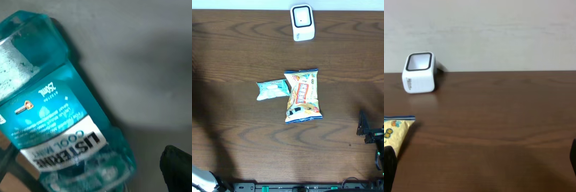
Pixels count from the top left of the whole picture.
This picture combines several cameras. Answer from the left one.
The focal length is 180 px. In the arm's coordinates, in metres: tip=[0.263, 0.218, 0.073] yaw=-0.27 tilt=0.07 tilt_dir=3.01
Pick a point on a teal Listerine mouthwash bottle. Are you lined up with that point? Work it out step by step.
Teal Listerine mouthwash bottle: pixel (44, 111)
Going straight down, the gripper lands at: (73, 126)
Error right in the picture: about -0.019 m
Error up in the picture: about 0.011 m
Picture right, in the arm's axes = (cos(yaw), sin(yaw)) = (cos(-0.27), sin(-0.27)) = (0.964, -0.267)
Picture up, in the arm's axes = (-sin(yaw), cos(yaw)) = (0.267, 0.964)
Move = error right * picture right + error up * picture up = -0.019 * (0.964, -0.267) + 0.011 * (0.267, 0.964) = (-0.015, 0.016) m
Target = tip + move = (0.263, 0.218) + (-0.015, 0.016) = (0.248, 0.234) m
Length of the move = sqrt((-0.015)^2 + 0.016^2) = 0.022 m
Lined up (within 0.02 m)? 0.022 >= 0.02, so no
